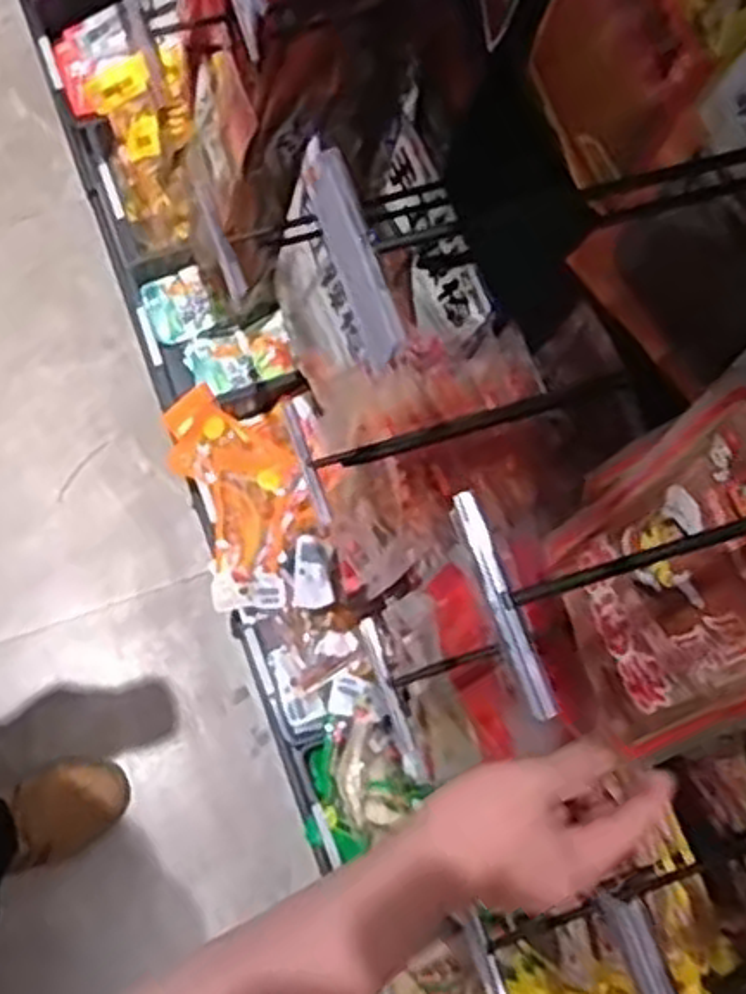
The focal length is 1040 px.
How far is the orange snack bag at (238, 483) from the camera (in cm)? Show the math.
Opposite edges: (202, 383), (278, 607)
Actual size ≈ 28.7 cm
Size in the image = sqrt((278 - 202)^2 + (607 - 383)^2) = 237 px
Depth = focal length * actual size / size in the image = 1040 * 28.7 / 237 = 125.9 cm
